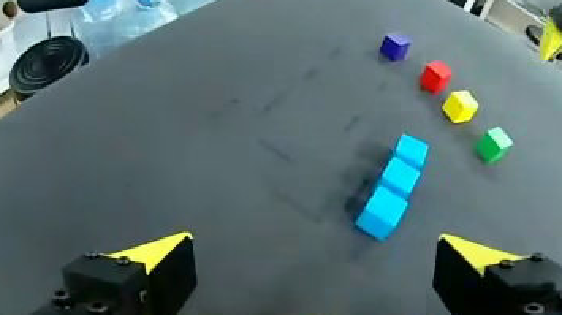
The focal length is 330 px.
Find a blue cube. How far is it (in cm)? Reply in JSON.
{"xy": [382, 214], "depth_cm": 26.1}
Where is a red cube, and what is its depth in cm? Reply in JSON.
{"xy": [434, 78], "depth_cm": 43.4}
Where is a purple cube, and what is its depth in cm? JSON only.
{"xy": [396, 46], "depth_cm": 46.5}
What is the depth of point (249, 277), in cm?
23.1
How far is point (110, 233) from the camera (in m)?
0.223
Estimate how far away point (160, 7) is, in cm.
112.3
